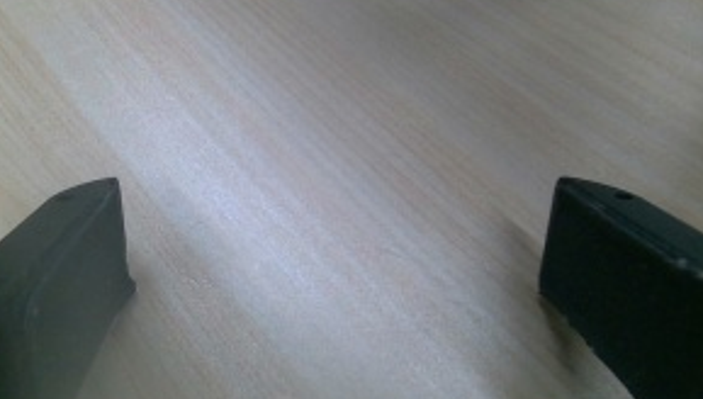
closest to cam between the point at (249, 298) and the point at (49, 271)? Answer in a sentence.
I'd say the point at (49, 271).
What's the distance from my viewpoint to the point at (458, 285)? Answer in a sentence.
The depth is 0.106 m.
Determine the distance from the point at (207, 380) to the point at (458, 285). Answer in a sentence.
It comes to 0.050 m.
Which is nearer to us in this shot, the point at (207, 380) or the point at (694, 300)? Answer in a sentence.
It's the point at (694, 300).
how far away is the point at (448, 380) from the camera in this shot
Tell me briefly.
0.098 m from the camera.
